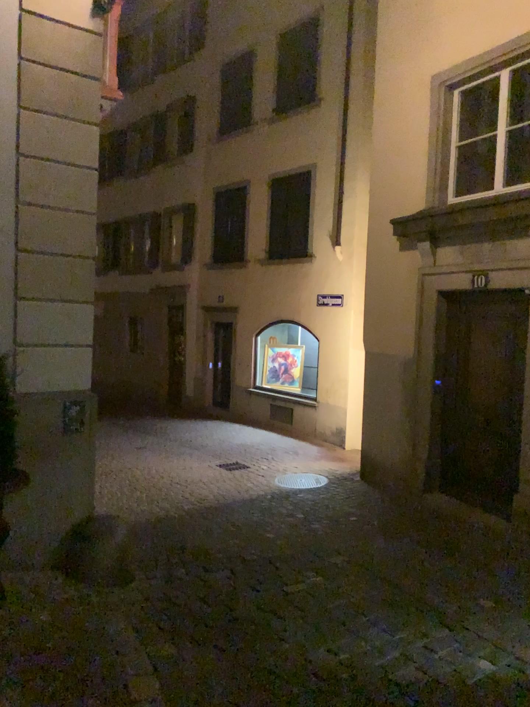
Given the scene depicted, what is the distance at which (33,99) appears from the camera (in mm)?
3902

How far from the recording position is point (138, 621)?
3557mm

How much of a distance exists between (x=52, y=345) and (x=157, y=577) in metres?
1.84

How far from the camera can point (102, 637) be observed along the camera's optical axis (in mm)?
3305

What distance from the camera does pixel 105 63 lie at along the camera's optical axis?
4164 millimetres

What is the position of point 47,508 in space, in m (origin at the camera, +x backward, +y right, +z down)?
(-4.01, -1.48, 1.11)

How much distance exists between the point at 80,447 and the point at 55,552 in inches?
28.9

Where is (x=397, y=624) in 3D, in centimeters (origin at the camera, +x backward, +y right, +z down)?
(-362, 82, 171)

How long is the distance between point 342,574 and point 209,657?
1.48m

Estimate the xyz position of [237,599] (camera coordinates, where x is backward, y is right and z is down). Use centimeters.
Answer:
(-394, -18, 170)

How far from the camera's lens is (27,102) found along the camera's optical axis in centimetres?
388

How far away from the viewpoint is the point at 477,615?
375 centimetres

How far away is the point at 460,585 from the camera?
13.7ft

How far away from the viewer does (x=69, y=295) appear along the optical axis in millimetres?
4156

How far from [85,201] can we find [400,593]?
3.51 meters

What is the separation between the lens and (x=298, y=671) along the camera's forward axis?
3070 mm
